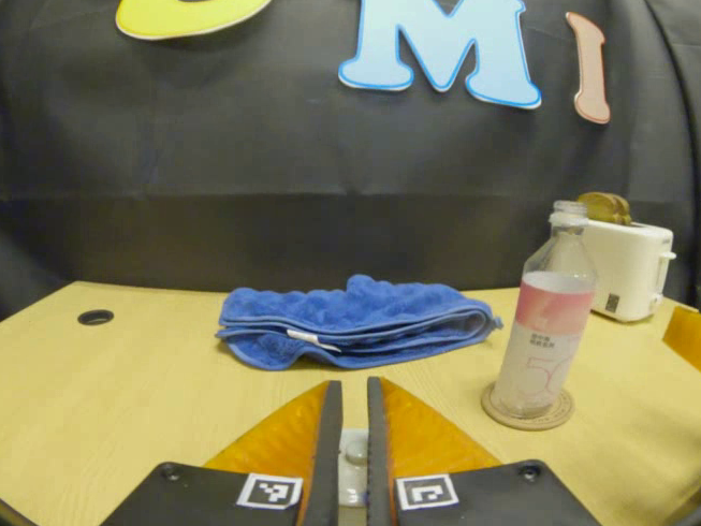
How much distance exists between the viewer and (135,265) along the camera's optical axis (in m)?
0.507

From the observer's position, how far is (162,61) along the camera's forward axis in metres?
0.403

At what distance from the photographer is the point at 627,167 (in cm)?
48.8

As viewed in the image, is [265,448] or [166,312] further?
[166,312]

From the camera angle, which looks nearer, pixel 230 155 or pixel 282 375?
pixel 282 375

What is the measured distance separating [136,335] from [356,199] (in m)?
0.384

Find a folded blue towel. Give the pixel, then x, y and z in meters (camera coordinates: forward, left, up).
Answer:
(355, 323), at (0.394, -0.006, -0.080)

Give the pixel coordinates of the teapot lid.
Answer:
[353, 469]

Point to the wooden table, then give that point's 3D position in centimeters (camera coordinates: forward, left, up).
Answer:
[97, 410], at (21.7, 22.4, -15.6)

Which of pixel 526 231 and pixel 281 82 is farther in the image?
pixel 526 231

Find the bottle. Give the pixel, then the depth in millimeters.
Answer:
(550,323), 208 millimeters

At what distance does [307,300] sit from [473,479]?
0.383 m

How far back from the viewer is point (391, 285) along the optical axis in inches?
20.05

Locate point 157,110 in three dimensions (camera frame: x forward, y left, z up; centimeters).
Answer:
(42.8, 30.8, 26.5)

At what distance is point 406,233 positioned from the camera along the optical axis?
533 millimetres

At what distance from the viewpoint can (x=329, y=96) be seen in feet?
1.516

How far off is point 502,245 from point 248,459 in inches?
22.23

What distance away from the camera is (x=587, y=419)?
22.1 cm

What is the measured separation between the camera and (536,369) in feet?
0.731

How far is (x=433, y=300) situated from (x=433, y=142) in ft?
0.895

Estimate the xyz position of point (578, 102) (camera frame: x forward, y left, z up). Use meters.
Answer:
(0.462, -0.419, 0.323)
